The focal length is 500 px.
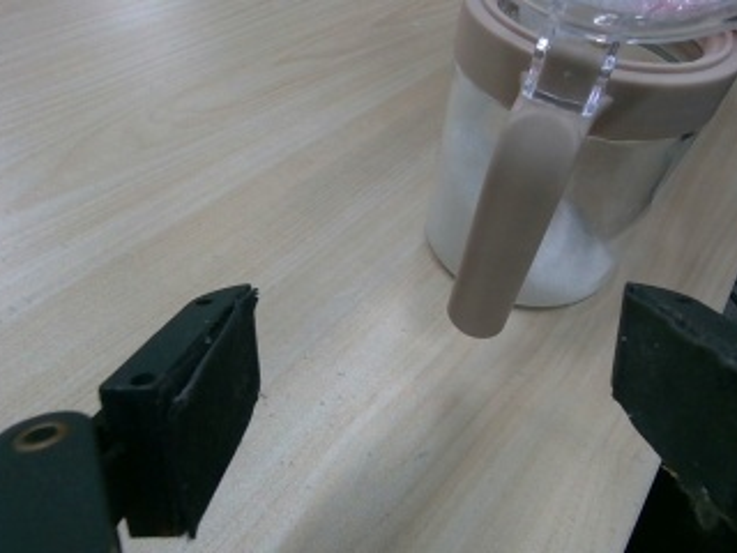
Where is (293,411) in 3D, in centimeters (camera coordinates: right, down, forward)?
(-2.3, 4.1, 15.4)

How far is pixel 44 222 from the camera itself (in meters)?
0.20

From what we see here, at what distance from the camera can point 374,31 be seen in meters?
0.34

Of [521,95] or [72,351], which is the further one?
[72,351]

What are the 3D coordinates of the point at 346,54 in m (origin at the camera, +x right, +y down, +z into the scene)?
(-0.013, -0.139, 0.311)

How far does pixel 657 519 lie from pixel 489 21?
0.15 m

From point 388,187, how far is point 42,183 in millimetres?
144

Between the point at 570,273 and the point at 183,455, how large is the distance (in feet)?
0.47

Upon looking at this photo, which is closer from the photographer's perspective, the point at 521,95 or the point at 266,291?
the point at 521,95

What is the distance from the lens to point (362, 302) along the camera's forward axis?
0.600 ft

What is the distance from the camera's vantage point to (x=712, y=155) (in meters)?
0.27

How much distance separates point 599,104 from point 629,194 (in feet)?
0.14

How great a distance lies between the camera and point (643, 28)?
0.319 ft

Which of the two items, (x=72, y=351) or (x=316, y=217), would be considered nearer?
(x=72, y=351)

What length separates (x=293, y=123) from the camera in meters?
0.25

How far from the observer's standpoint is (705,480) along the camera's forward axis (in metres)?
0.07

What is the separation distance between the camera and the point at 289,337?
0.561ft
